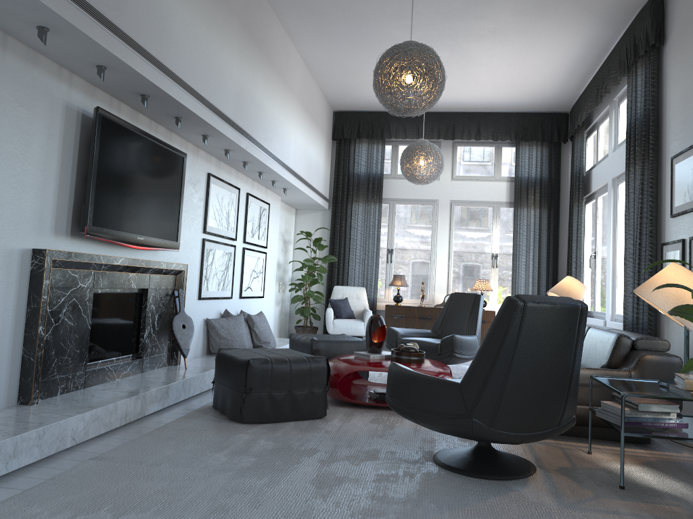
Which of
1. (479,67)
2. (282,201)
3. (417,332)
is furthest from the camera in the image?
(282,201)

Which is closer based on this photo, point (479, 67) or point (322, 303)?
point (479, 67)

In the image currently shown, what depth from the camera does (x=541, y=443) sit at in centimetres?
329

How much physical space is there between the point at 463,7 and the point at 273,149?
6.99 ft

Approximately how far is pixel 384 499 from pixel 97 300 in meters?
2.18

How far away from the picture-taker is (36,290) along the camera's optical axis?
2.97m

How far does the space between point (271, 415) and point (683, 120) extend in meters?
3.60

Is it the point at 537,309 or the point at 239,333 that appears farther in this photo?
the point at 239,333

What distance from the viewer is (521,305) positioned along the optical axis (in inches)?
94.5

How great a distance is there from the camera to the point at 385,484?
8.11 ft

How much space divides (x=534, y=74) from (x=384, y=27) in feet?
6.67

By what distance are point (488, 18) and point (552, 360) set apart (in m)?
3.89

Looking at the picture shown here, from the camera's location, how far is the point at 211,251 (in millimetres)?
5258

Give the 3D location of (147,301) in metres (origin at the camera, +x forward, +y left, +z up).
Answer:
(4.11, 1.37, -0.45)

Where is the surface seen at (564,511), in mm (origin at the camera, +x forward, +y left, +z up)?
(2277, -826, -1048)

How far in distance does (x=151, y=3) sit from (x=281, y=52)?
2.62 m

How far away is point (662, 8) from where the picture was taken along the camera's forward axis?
4864 mm

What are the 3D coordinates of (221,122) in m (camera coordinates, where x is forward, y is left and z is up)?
(4.38, 0.91, 0.82)

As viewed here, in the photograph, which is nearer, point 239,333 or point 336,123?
point 239,333

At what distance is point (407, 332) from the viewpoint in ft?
19.1

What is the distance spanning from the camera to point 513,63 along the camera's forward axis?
254 inches

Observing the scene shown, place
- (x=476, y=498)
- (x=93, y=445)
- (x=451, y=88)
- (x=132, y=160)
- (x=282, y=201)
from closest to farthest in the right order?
(x=476, y=498) → (x=93, y=445) → (x=132, y=160) → (x=451, y=88) → (x=282, y=201)

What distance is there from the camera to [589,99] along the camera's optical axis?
6752 millimetres
